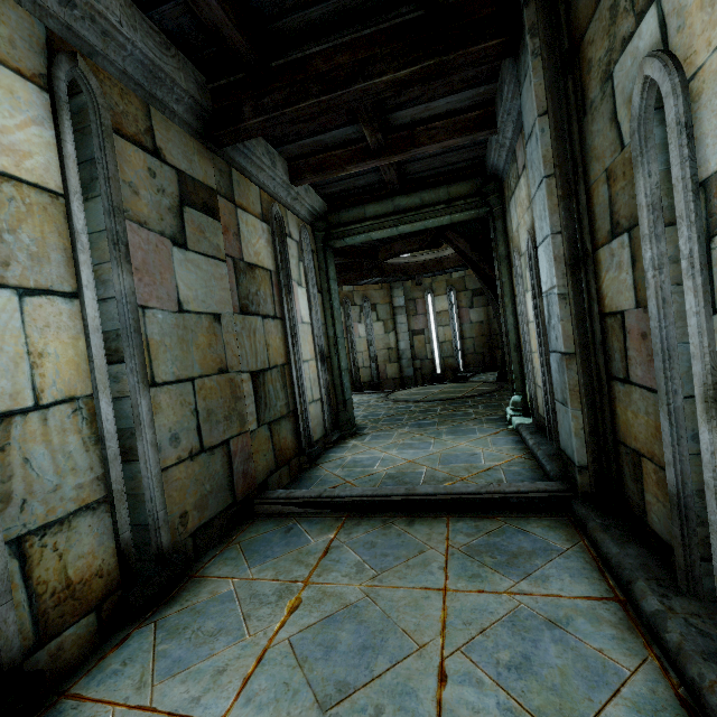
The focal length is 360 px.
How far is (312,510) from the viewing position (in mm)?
3594

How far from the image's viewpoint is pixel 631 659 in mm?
1627

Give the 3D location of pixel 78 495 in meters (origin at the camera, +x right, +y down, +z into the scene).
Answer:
(-1.65, 0.81, 2.12)

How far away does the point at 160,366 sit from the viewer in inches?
110

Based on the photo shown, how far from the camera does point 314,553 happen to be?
2.82m

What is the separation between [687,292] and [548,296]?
1594mm

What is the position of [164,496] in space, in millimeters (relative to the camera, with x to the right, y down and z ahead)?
(-1432, 1019, 2641)

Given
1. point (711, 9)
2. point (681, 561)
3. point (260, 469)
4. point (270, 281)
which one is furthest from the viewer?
point (270, 281)

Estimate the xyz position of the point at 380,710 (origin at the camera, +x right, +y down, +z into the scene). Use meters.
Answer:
(0.09, 1.51, 1.54)

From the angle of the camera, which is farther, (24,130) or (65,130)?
(65,130)

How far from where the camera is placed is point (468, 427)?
6.09 metres

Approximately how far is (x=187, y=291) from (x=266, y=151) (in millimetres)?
2535

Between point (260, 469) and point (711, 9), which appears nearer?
point (711, 9)

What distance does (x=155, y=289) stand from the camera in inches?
112

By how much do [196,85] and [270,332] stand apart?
2.56 meters

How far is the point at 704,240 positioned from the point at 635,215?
573 mm

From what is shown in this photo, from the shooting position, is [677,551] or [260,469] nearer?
[677,551]

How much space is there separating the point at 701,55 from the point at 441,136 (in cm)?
378

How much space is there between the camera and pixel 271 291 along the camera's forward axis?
470 cm

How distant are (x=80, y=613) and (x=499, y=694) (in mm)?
2253

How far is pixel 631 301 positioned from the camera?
6.81ft

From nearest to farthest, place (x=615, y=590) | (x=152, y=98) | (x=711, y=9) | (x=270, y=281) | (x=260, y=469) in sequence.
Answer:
1. (x=711, y=9)
2. (x=615, y=590)
3. (x=152, y=98)
4. (x=260, y=469)
5. (x=270, y=281)

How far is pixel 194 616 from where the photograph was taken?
2.28m
